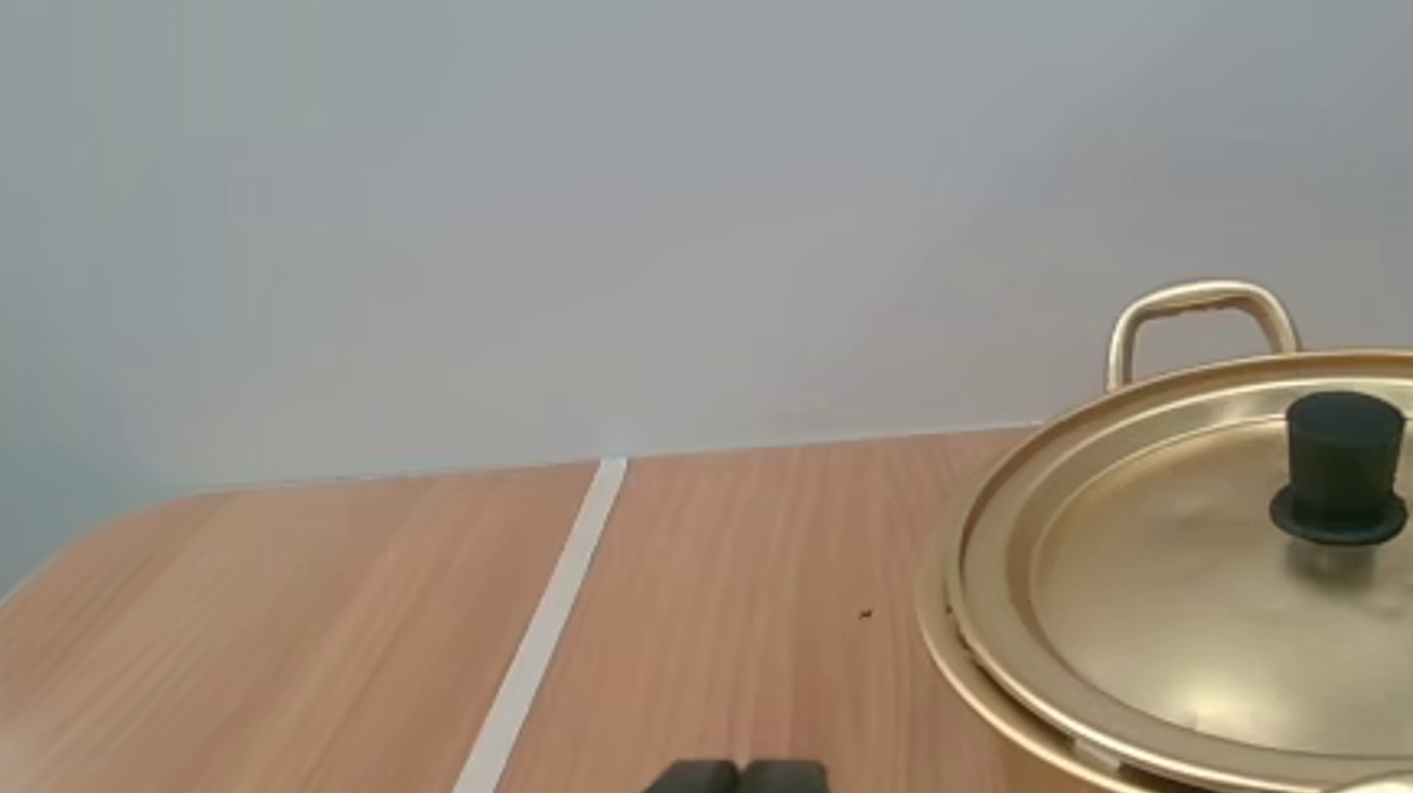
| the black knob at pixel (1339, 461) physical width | 2.1 centimetres |
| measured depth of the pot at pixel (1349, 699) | 22.5 centimetres |
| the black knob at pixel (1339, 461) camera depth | 25.4 centimetres |
